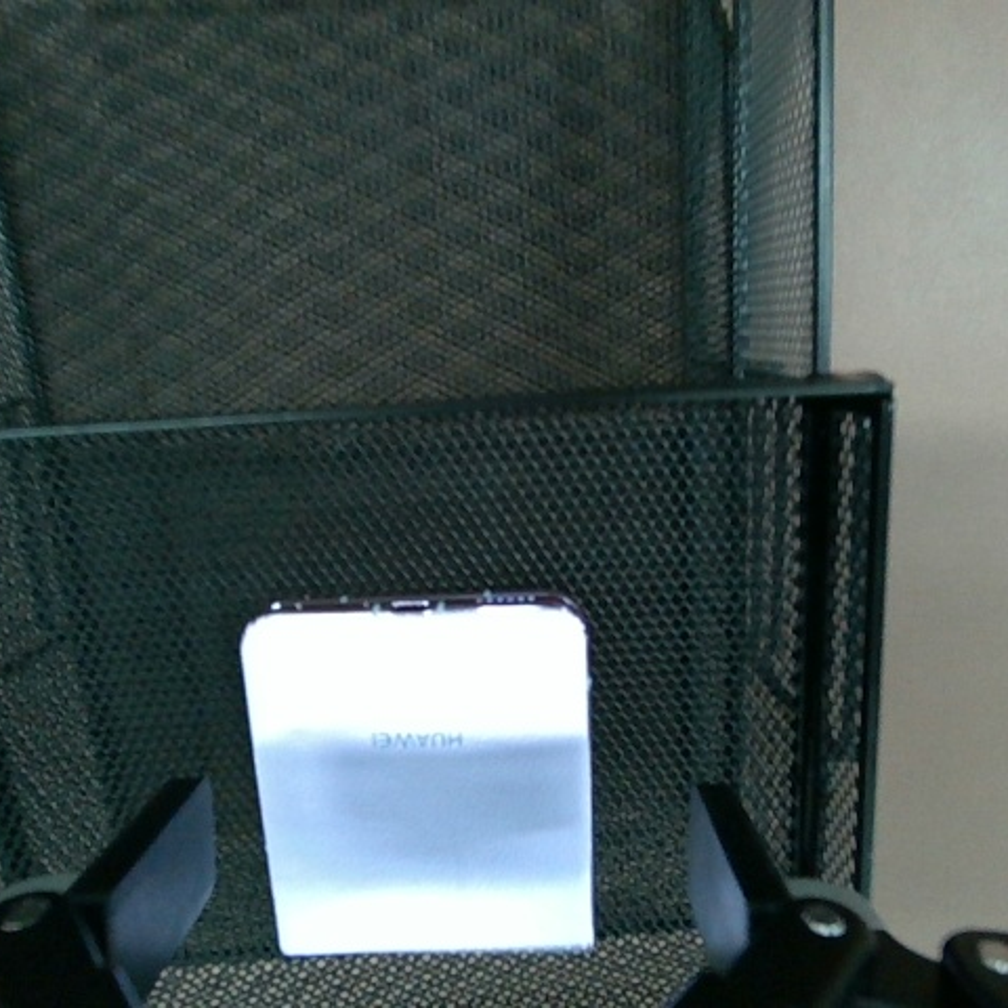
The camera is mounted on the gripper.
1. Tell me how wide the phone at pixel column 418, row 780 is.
Best guess: 7.4 centimeters.
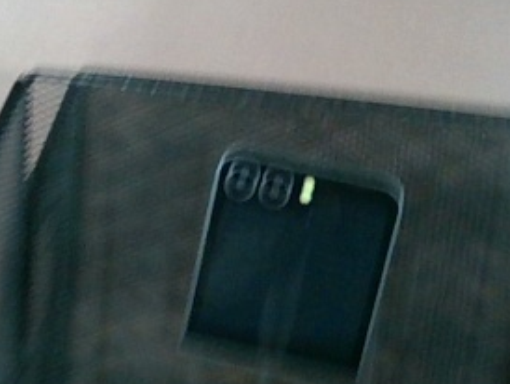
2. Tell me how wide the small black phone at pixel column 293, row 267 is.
Best guess: 6.9 centimeters.
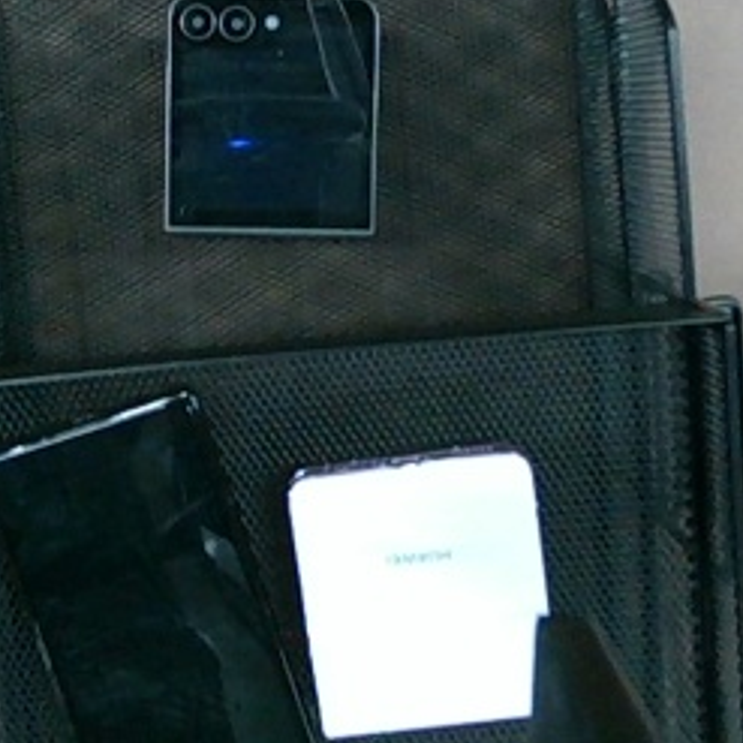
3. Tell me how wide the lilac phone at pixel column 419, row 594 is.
Best guess: 7.5 centimeters.
